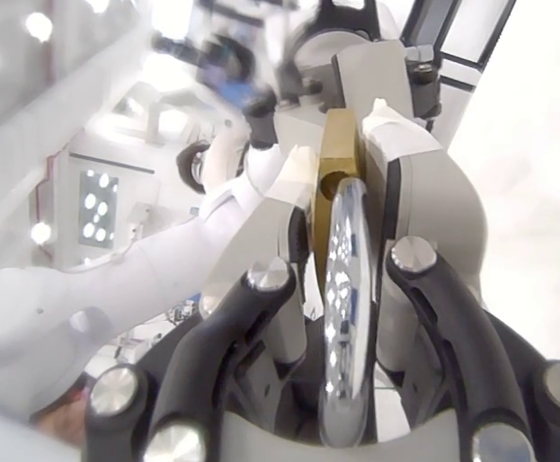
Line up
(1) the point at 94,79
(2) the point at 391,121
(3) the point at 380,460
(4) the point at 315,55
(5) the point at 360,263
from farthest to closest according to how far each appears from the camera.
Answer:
(1) the point at 94,79 > (4) the point at 315,55 > (2) the point at 391,121 > (5) the point at 360,263 > (3) the point at 380,460

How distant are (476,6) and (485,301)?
4.909 feet

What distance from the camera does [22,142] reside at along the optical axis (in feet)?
15.628

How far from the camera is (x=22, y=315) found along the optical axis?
17.44 inches

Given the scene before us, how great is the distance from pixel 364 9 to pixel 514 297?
325mm

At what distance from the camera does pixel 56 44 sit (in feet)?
15.916

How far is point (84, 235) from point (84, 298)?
586.3 cm

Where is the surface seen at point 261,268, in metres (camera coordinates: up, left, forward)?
(-0.007, 0.004, 0.092)

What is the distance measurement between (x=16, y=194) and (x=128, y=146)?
1.298m

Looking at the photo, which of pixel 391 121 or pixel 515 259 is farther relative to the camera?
pixel 515 259

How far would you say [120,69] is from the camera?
5.544m

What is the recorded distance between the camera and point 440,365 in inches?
2.99

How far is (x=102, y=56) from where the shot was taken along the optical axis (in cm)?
540.0

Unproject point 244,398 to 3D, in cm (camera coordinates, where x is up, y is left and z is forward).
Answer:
(-2.9, 0.6, 8.1)

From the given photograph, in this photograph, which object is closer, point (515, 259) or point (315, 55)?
point (315, 55)

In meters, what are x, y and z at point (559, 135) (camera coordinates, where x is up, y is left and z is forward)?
(0.089, -0.268, 0.369)

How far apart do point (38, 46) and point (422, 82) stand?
5475 mm

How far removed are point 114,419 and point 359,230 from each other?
0.056 m

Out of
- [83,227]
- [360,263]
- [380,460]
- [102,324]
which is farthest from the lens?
[83,227]

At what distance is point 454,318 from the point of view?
0.076 metres

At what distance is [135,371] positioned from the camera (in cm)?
8.4

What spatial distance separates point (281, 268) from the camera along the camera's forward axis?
0.091 meters

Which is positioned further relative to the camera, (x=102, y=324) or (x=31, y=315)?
(x=102, y=324)
